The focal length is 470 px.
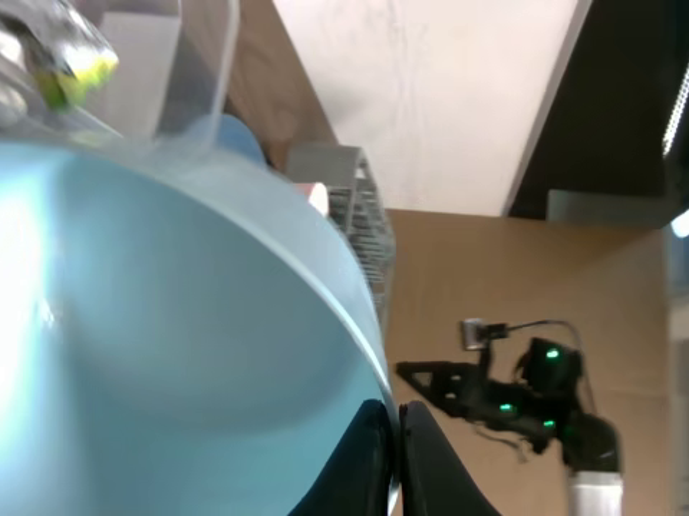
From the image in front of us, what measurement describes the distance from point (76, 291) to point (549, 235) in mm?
1169

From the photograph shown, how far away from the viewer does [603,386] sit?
40.50 inches

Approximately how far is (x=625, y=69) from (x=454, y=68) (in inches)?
9.32

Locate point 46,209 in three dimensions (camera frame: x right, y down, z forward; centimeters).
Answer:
(-7.8, -1.3, 12.9)

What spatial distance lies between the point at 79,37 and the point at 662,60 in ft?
2.243

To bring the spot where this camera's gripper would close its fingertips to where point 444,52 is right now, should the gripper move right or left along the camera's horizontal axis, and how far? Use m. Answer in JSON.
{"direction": "right", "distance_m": 0.127}

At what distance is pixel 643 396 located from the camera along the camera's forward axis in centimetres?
101.0

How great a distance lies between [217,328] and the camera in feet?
0.494

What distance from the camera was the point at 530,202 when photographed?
1.087 m

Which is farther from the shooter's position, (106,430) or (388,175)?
(388,175)

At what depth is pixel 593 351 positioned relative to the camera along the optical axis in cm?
105.3

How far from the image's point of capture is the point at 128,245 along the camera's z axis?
141 mm

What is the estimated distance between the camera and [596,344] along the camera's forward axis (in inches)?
41.57

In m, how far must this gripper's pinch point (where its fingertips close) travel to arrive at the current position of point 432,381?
0.479

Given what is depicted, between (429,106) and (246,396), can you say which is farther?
(429,106)

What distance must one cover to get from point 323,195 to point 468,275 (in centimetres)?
70.6

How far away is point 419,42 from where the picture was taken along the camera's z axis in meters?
0.608

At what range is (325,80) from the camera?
2.370ft

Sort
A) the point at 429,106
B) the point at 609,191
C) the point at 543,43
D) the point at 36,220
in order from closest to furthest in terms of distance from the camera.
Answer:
the point at 36,220
the point at 543,43
the point at 429,106
the point at 609,191

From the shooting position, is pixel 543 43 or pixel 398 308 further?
pixel 398 308

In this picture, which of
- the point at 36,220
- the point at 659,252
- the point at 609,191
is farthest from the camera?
the point at 659,252

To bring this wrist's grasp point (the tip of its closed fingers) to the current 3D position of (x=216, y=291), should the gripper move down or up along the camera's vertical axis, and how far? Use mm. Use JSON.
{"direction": "up", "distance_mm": 24}

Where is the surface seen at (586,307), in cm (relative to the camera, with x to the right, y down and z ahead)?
(58.8, 12.0, 108.1)

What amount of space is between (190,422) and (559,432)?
20.87 inches

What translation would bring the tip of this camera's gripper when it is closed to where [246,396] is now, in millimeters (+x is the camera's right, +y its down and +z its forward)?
(-40, 11, 61)

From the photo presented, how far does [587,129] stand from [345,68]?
42.8 cm

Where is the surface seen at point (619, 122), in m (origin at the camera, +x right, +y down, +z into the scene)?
(0.460, -0.228, 0.737)
